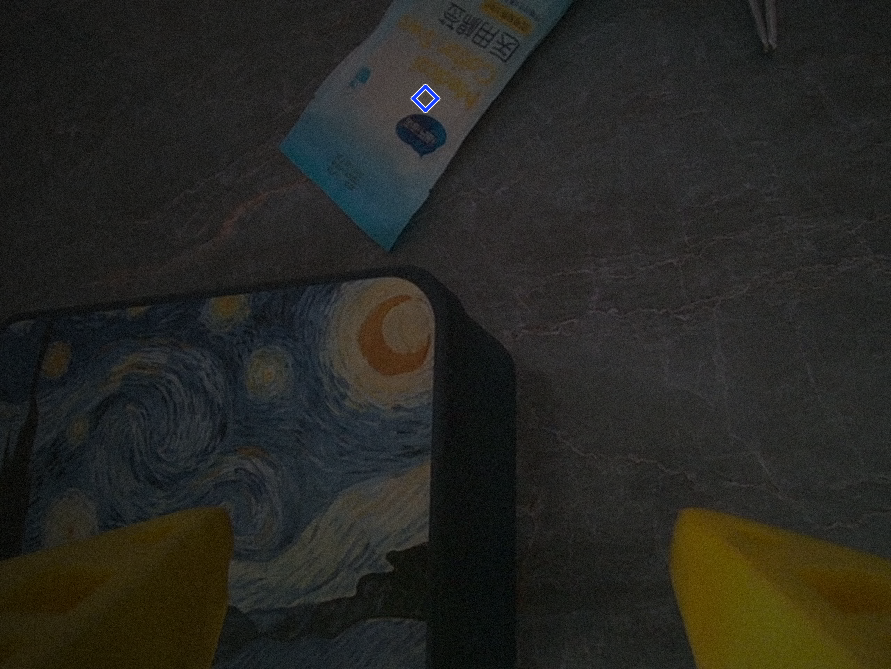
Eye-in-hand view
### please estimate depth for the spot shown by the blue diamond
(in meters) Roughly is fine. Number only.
0.23

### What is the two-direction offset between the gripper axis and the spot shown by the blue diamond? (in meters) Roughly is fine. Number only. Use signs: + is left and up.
[+0.01, +0.06]

